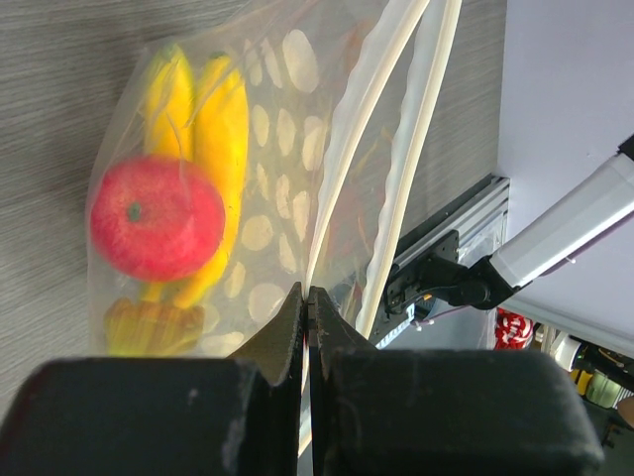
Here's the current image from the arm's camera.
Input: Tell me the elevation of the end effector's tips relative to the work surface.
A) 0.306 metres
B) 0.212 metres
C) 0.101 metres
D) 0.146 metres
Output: B)
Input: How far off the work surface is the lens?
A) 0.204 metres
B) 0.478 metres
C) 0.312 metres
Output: C)
